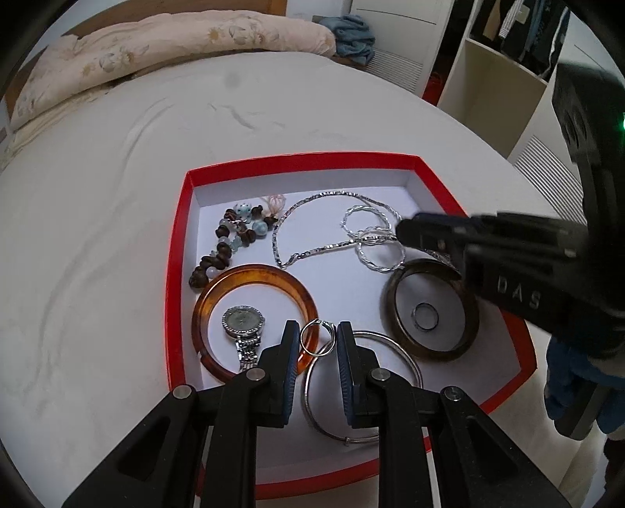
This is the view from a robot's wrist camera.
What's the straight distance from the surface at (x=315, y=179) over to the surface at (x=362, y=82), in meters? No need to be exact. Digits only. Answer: 0.54
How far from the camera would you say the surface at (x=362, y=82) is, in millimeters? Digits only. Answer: 510
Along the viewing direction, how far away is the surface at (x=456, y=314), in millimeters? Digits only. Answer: 153
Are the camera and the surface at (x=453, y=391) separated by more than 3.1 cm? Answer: yes
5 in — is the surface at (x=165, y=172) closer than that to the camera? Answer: no
